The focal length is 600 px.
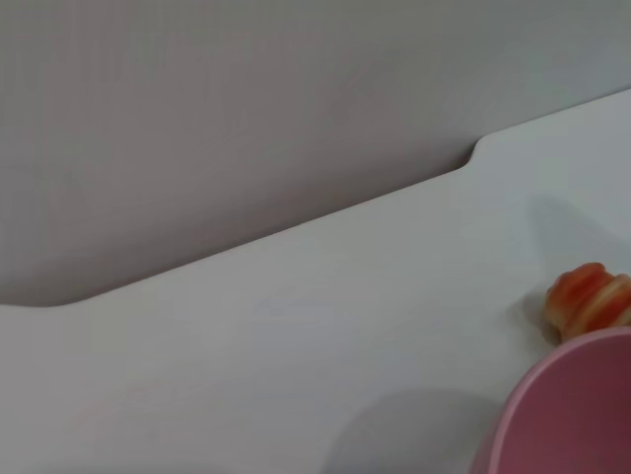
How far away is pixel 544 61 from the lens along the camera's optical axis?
1.590 ft

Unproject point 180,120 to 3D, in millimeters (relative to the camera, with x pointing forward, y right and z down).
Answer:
(310, -66, -61)

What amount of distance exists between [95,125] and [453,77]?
25.4 cm

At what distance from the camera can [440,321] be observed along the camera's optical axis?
352mm

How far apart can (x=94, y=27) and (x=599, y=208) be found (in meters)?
0.378

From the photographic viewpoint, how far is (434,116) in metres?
0.445

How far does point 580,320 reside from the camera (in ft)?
1.101

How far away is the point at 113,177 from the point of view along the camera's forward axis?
31.0 cm

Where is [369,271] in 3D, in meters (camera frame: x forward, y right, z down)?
(0.372, 0.037, 0.020)

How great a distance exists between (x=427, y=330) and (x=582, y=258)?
14.3cm

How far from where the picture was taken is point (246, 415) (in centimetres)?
28.8

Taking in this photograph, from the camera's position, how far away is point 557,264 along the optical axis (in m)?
0.406

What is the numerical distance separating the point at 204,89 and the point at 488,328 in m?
0.209

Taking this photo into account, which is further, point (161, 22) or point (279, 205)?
point (279, 205)

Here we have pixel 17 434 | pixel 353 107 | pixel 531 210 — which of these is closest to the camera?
pixel 17 434

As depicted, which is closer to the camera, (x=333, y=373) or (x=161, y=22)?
(x=161, y=22)

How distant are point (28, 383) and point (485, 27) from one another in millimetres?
349

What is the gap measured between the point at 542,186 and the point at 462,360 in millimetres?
198

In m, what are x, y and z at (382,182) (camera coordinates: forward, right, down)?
(0.464, 0.057, -0.044)

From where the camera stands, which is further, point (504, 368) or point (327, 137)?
point (327, 137)

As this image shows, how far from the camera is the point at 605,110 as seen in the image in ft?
1.895

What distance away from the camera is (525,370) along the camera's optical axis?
0.337m

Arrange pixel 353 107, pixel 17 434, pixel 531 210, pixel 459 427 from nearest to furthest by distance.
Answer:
pixel 17 434 → pixel 459 427 → pixel 353 107 → pixel 531 210
